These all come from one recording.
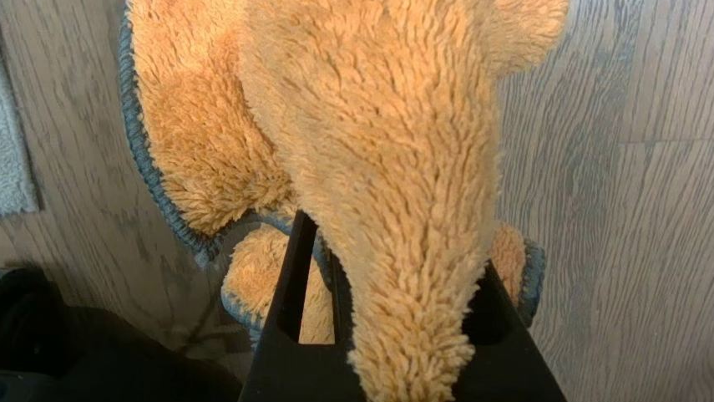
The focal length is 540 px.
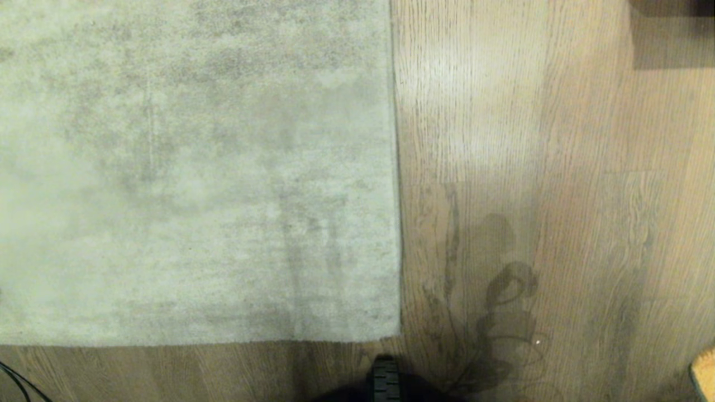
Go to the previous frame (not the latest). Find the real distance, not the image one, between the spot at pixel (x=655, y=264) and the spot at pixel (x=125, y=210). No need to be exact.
The straight-line distance between the spot at pixel (x=655, y=264) and the spot at pixel (x=125, y=210) is 52 cm.
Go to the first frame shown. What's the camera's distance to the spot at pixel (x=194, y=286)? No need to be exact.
Relative to the camera, the spot at pixel (x=194, y=286) sits at a depth of 53 cm.
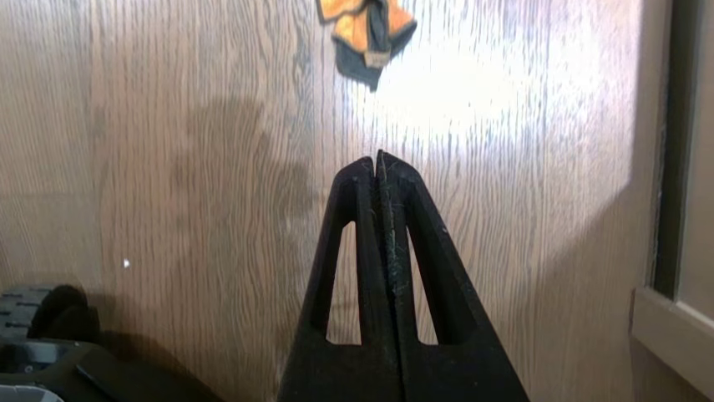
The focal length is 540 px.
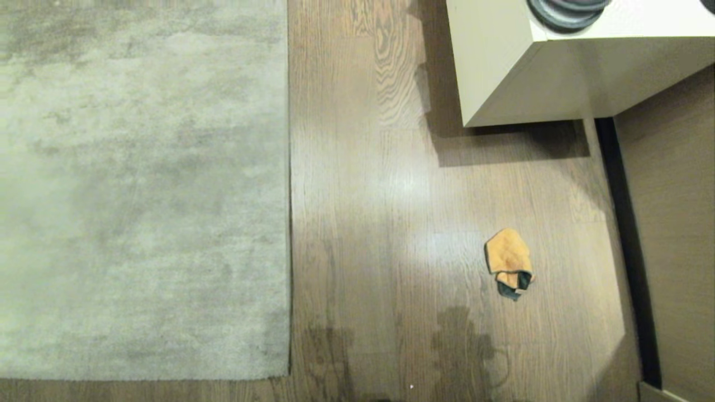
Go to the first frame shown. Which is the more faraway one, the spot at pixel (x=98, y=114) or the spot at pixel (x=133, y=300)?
Of the spot at pixel (x=98, y=114) and the spot at pixel (x=133, y=300), the one with the larger depth is the spot at pixel (x=133, y=300).
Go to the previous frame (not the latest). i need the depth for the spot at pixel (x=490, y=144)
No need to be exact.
The camera sees the spot at pixel (x=490, y=144) at a depth of 59 cm.
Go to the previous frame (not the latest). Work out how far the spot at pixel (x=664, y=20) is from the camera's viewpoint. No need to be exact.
The distance from the camera to the spot at pixel (x=664, y=20) is 58 cm.
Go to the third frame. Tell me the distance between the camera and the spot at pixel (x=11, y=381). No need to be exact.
The spot at pixel (x=11, y=381) is at a depth of 36 cm.
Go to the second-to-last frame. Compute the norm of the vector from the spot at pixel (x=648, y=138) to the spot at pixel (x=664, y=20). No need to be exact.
Measured point to point, the spot at pixel (x=648, y=138) and the spot at pixel (x=664, y=20) are 13 cm apart.
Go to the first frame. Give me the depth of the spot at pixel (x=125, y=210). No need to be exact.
The spot at pixel (x=125, y=210) lies at roughly 49 cm from the camera.
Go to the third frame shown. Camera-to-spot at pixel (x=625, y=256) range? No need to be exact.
Along the camera's viewing axis, the spot at pixel (x=625, y=256) is 62 cm out.
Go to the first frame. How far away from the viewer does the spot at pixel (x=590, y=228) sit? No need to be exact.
From where the picture was taken, the spot at pixel (x=590, y=228) is about 51 cm away.
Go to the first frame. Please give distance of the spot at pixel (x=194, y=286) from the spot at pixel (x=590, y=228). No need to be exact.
The 3D distance between the spot at pixel (x=194, y=286) and the spot at pixel (x=590, y=228) comes to 39 cm.
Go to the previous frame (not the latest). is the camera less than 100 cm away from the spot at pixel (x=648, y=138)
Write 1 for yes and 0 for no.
1
